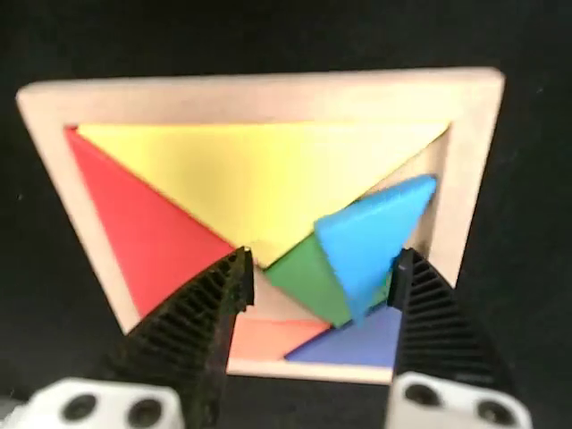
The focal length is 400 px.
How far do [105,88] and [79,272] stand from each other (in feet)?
0.252

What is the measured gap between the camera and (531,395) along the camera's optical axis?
6.62 inches

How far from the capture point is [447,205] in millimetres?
112

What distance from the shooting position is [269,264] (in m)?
0.130

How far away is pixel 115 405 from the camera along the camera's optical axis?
0.073 meters

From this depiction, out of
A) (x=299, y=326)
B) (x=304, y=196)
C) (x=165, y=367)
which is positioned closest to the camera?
(x=165, y=367)

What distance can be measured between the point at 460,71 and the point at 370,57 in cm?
2.1

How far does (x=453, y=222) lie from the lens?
11.5 cm

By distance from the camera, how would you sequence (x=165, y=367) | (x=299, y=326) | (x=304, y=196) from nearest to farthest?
(x=165, y=367), (x=304, y=196), (x=299, y=326)

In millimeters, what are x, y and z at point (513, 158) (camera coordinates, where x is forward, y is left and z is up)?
(107, -57, 15)

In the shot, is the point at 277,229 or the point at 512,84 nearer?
the point at 512,84

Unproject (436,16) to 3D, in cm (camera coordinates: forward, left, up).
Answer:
(8.9, -3.1, 4.4)

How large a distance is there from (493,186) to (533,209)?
0.049 feet

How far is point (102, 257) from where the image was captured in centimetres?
13.5

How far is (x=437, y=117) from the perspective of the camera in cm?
9.8

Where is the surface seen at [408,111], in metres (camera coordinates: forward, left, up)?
(0.097, -0.027, 0.025)

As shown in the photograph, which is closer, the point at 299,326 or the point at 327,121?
the point at 327,121

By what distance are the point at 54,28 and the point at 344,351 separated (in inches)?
5.25

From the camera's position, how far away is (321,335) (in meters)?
0.148

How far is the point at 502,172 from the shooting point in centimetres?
11.0

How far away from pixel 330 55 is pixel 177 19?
3.6 cm

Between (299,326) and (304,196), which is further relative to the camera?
(299,326)

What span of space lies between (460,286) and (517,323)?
29 millimetres
